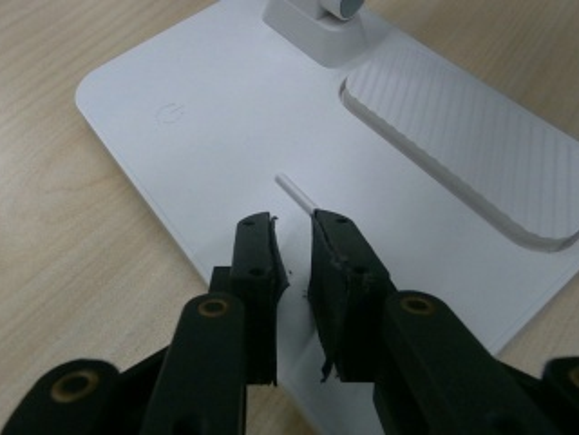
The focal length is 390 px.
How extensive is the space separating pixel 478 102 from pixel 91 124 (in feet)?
0.463

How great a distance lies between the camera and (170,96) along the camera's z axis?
149 mm

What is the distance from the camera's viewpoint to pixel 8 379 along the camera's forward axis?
110 mm

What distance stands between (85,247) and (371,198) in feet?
0.323

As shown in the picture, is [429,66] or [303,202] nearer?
[303,202]

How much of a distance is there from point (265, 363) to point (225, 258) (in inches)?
1.67

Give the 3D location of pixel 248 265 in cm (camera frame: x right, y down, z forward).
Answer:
(-0.8, 0.9, 7.7)

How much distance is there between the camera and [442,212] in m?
0.126

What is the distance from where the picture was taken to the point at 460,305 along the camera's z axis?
0.113m

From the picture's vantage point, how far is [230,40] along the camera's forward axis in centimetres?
16.2

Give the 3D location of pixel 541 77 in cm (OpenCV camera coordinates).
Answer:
(10.9, -6.1, 17.7)

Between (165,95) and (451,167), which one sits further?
(165,95)

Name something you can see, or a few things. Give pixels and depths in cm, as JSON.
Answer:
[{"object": "thin white stick", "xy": [292, 193], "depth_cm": 12.9}, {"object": "power symbol", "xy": [170, 109], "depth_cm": 14.5}]

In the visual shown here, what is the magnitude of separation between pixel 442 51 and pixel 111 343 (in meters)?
0.182

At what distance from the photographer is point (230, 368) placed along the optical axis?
0.180 ft

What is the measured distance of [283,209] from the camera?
12.6 centimetres

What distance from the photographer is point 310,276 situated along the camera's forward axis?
98 mm

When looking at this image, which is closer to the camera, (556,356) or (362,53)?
(556,356)
